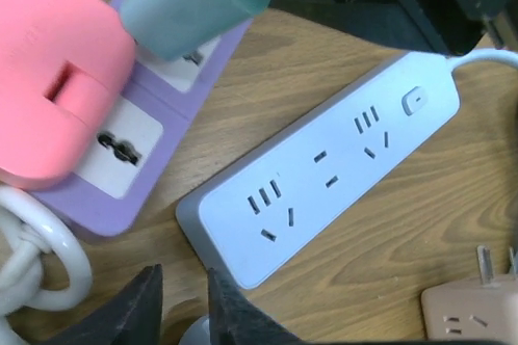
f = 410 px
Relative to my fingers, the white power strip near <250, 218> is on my right.
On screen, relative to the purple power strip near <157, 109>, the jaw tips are lower.
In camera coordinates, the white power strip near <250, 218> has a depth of 16.2 cm.
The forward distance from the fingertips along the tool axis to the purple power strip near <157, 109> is 4.5 cm.
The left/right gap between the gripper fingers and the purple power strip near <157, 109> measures 1.0 cm left.
